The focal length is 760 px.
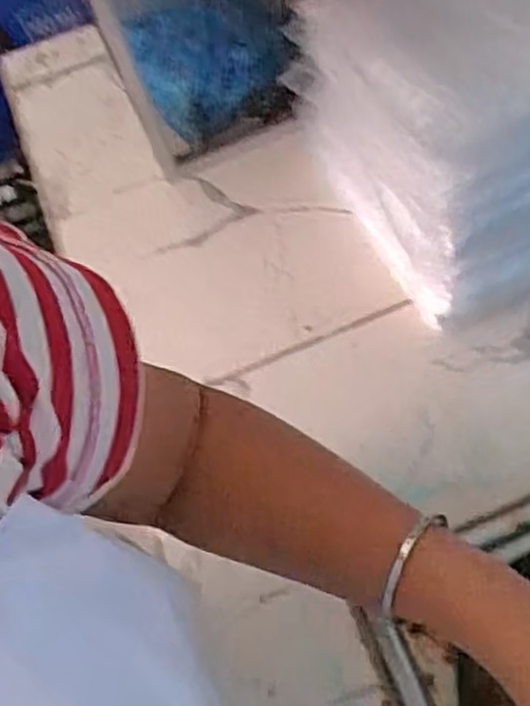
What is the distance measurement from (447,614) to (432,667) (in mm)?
210

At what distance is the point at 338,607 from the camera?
20.17 inches

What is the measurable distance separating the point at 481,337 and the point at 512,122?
0.187 metres

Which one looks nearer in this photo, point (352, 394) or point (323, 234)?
point (352, 394)

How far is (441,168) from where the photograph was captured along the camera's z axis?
49.3cm

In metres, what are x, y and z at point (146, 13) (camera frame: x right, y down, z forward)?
(-0.104, -0.306, 0.712)

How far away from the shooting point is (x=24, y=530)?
24.9 cm

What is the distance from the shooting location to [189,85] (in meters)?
0.732

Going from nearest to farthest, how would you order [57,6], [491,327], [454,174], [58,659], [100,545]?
[58,659], [100,545], [454,174], [491,327], [57,6]

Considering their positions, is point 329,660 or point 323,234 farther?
point 323,234

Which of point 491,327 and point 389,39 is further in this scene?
point 491,327

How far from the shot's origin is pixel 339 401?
2.018ft

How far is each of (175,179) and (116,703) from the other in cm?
53.2

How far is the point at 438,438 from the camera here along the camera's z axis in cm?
58.6

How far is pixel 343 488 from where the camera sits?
15.62 inches

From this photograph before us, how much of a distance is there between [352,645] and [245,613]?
0.078 m

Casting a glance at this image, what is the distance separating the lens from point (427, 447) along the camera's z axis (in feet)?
1.924

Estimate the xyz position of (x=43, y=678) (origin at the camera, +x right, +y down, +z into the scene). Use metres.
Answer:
(-0.065, 0.097, 0.233)

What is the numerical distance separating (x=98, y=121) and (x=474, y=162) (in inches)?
18.41

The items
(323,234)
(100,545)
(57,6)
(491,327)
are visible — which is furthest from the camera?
(57,6)

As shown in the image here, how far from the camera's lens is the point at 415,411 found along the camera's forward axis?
0.593 metres

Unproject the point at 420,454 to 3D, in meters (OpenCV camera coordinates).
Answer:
(0.123, 0.080, 0.586)

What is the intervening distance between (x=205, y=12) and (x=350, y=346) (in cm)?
31.9
